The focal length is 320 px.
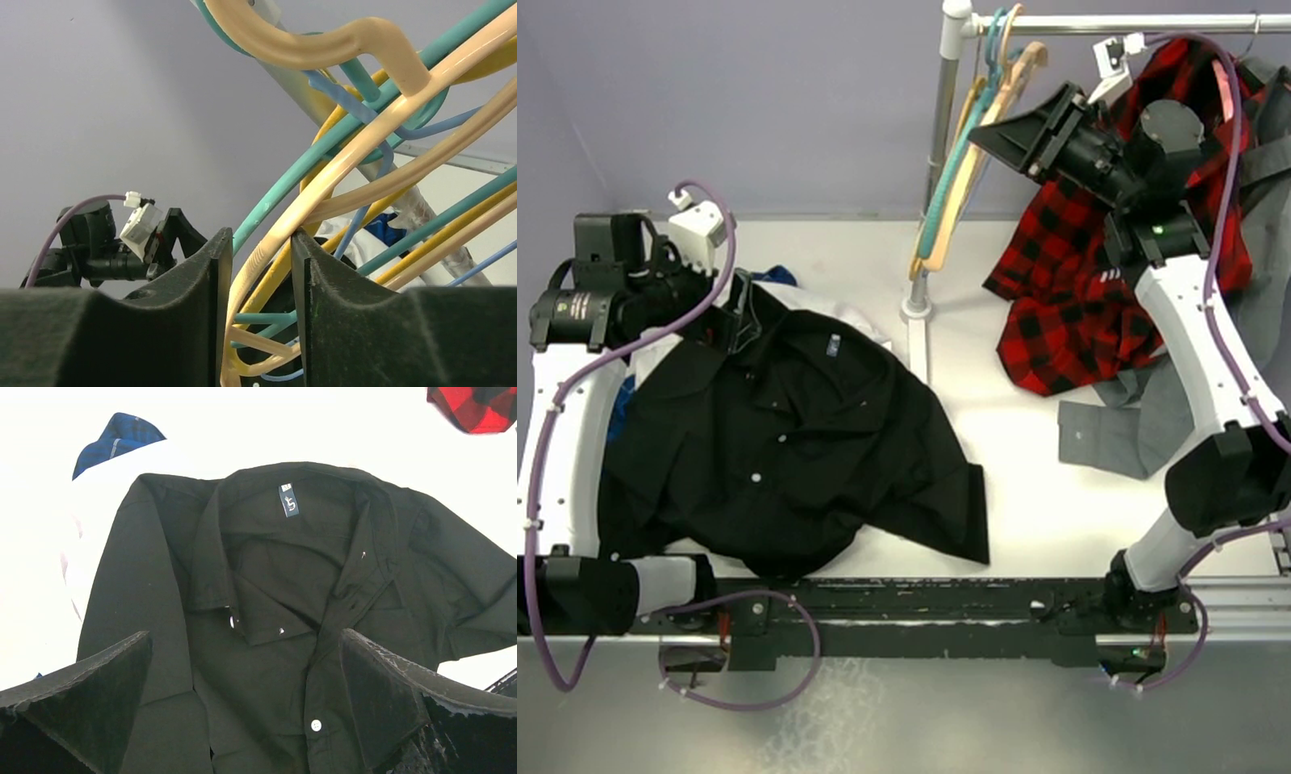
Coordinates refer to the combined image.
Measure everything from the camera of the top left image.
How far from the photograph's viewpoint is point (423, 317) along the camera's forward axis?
0.033 m

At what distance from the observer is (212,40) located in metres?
0.731

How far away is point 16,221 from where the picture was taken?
687 mm

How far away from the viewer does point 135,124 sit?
72.2cm

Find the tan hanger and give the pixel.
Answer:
[356,161]

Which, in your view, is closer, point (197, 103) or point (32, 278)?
point (32, 278)

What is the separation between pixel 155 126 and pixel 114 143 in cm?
10.0

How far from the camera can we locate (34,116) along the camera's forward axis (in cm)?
64.6

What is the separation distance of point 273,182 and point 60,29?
1.935ft

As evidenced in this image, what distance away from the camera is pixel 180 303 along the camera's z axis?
0.061 metres

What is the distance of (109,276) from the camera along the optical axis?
18.28 inches

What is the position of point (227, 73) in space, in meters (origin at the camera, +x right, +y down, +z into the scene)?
(-0.088, -0.303, 0.765)

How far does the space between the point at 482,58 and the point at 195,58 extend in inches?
28.09

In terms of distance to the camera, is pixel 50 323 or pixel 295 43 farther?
pixel 295 43

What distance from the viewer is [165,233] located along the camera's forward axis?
18.81 inches

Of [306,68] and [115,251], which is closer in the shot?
[306,68]

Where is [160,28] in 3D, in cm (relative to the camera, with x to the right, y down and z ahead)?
(-22.4, -37.0, 68.5)

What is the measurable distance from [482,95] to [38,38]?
0.806m
